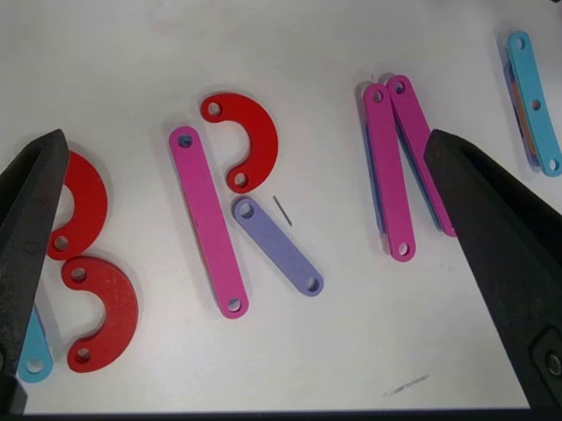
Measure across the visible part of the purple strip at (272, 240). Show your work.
Physical size ≈ 9.1 cm
Endpoints: (236, 199), (319, 293)
Size in pixels = √((319 − 236)² + (293 − 199)²) = 125 px
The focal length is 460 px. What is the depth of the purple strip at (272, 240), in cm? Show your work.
Depth = focal length × physical size / size in pixels = 460 × 9.1 / 125 = 33.5 cm
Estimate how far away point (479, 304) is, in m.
0.361
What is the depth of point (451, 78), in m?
0.358
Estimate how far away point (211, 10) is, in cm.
31.3
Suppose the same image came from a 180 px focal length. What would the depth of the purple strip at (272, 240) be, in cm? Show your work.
Depth = focal length × physical size / size in pixels = 180 × 9.1 / 125 = 13.1 cm
